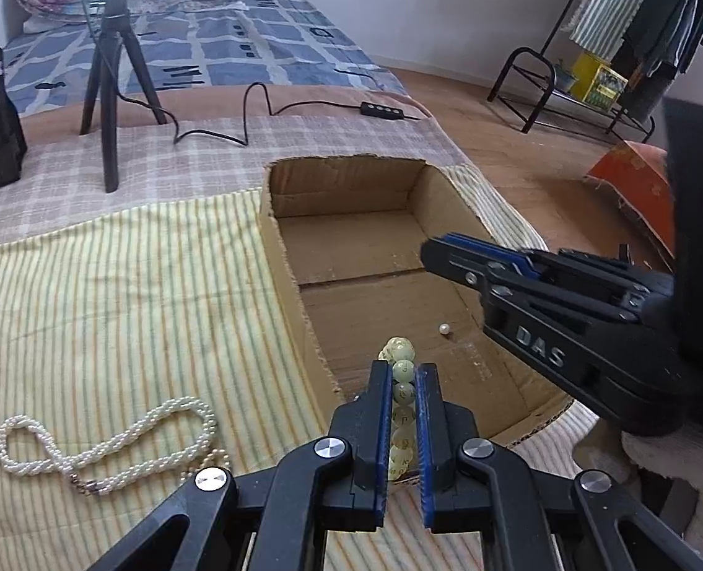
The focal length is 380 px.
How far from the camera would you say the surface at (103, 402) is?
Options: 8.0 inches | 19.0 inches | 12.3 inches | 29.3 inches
8.0 inches
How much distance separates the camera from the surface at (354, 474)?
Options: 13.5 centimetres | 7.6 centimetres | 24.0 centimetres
7.6 centimetres
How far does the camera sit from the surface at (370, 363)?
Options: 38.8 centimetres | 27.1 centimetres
27.1 centimetres
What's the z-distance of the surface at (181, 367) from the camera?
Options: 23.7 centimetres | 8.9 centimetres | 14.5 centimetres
23.7 centimetres
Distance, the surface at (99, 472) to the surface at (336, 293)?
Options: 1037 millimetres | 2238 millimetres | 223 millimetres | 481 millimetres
223 millimetres
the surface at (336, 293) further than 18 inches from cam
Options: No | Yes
No
